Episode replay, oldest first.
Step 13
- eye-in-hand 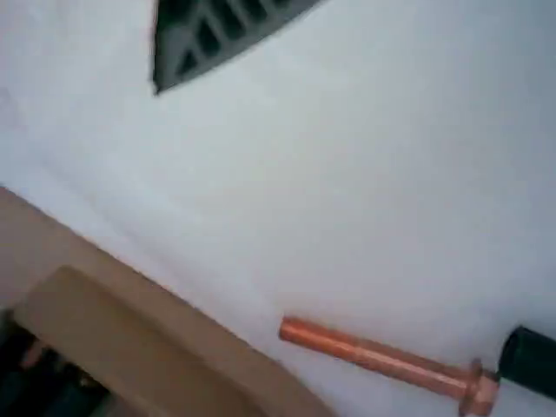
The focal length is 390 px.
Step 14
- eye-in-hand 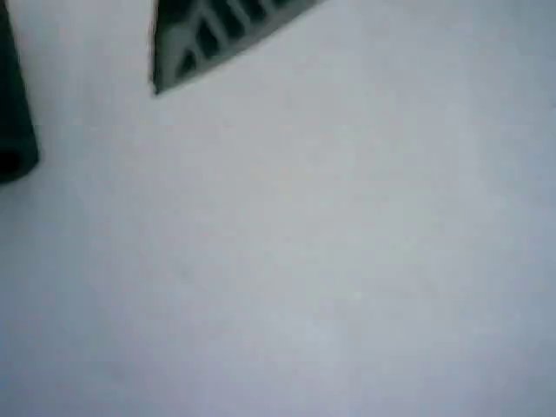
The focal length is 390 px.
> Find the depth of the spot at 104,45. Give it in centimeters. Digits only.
15.9
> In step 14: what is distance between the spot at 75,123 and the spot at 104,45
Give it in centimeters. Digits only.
3.4
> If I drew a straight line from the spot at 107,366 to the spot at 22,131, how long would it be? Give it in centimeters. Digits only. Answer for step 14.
10.9
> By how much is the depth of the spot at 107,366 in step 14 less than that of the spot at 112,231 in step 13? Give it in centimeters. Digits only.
9.8
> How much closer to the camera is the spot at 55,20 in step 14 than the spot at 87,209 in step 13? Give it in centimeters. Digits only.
13.0
